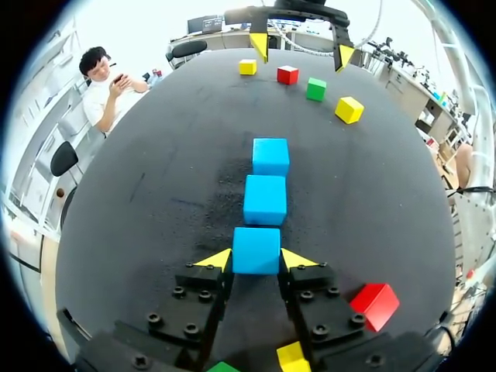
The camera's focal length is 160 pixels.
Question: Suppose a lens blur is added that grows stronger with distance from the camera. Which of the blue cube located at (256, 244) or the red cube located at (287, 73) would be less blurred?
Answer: the blue cube

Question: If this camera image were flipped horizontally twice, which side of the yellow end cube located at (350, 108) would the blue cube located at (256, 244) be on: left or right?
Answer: left

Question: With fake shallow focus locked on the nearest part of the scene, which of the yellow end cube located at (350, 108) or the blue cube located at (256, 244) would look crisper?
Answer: the blue cube

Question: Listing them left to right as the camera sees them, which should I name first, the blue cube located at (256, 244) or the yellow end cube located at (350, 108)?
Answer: the blue cube

